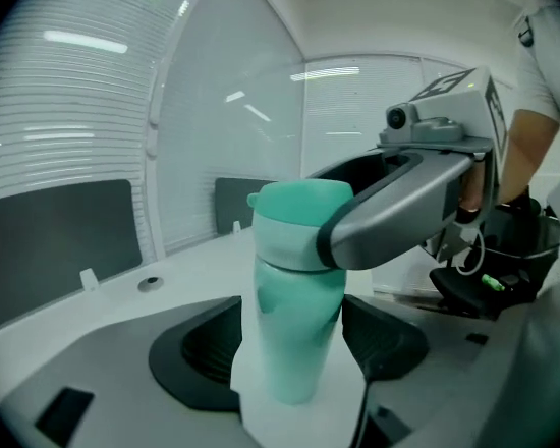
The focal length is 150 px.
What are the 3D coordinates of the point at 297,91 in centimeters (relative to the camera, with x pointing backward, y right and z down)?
(-114.5, 13.9, -122.5)

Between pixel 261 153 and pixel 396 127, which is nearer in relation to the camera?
pixel 396 127

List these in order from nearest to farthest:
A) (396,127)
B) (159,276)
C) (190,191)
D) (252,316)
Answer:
1. (396,127)
2. (252,316)
3. (159,276)
4. (190,191)

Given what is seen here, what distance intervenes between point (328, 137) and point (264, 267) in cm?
150.9

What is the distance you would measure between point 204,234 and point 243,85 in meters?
0.756

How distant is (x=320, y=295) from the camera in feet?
0.231

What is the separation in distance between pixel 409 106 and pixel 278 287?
0.501ft

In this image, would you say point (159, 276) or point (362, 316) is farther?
point (159, 276)

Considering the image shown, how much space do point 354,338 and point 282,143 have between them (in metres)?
1.195

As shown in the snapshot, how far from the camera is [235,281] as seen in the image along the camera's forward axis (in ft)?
1.179

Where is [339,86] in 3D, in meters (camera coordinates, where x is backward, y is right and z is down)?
(-1.090, 0.533, -1.312)

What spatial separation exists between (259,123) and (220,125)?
0.985 feet

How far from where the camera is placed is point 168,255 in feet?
1.508

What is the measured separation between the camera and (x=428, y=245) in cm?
9.4

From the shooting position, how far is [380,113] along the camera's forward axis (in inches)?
39.52

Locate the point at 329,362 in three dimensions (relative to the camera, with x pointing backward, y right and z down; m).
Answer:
(-0.164, 0.064, 0.195)

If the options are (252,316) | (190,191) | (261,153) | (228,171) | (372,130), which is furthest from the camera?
(372,130)

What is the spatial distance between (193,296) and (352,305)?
0.335 m

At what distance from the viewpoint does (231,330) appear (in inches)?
2.76

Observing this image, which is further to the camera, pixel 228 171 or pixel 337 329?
pixel 228 171

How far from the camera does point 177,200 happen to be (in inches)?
18.96

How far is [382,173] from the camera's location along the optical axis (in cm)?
10.8

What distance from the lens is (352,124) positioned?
1139 mm
